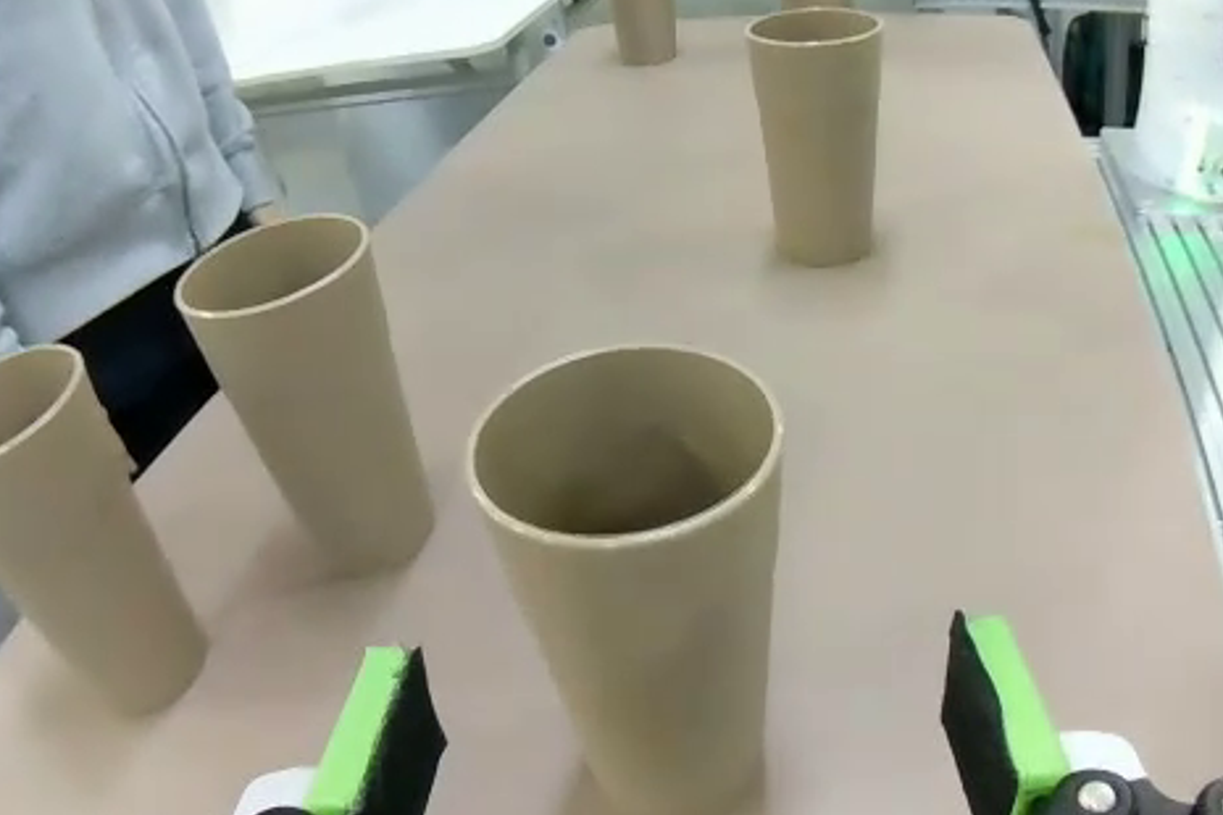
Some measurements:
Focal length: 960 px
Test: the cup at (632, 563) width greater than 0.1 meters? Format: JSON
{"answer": false}
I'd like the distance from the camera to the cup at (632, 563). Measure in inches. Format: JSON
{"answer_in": 9.0}
